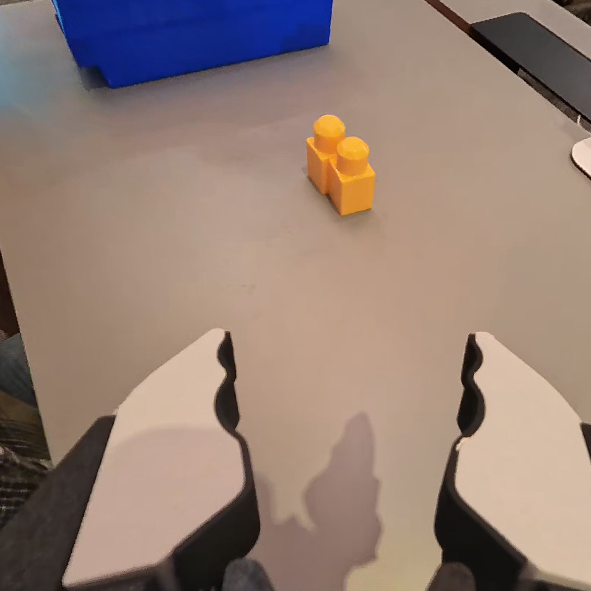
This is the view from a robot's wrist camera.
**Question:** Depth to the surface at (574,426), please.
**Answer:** About 7.5cm.

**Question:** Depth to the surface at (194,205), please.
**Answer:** About 40.0cm.

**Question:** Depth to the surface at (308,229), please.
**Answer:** About 37.4cm.

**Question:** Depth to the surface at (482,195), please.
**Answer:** About 38.7cm.

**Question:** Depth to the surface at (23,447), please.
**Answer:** About 34.8cm.

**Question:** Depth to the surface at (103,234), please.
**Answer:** About 38.5cm.

